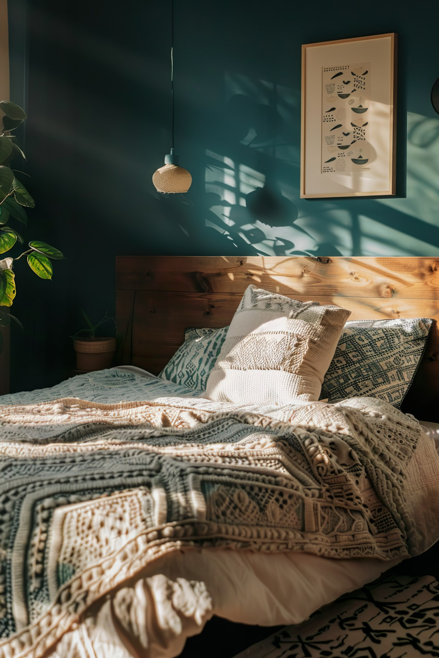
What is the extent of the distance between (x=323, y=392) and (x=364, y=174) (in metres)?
1.09

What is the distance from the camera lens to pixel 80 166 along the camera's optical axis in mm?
3471

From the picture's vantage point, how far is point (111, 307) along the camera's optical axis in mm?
3455

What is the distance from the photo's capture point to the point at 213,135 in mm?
3107

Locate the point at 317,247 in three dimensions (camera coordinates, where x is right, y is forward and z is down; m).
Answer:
(0.49, 2.88, -0.40)

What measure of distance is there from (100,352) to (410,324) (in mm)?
1636

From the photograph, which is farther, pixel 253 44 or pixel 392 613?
pixel 253 44

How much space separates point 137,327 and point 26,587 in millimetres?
2304

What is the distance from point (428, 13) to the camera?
2617mm

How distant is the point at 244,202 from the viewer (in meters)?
3.04

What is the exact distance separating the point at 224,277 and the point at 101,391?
0.94 m

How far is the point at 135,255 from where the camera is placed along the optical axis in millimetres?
3318

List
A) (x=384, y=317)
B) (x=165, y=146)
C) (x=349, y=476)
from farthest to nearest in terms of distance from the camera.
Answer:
(x=165, y=146) > (x=384, y=317) > (x=349, y=476)

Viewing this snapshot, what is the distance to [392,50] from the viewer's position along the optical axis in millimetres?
2650

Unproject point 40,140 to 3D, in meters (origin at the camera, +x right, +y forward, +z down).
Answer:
(-1.09, 3.53, -1.15)

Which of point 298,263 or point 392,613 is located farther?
point 298,263

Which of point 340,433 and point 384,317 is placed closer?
point 340,433

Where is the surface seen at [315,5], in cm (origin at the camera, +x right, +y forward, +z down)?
(47, 283, -158)

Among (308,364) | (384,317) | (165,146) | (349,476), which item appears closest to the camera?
(349,476)

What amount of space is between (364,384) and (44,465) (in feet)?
4.80

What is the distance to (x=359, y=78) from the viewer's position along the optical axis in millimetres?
2738

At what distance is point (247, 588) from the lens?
114 centimetres

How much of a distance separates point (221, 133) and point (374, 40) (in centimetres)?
87
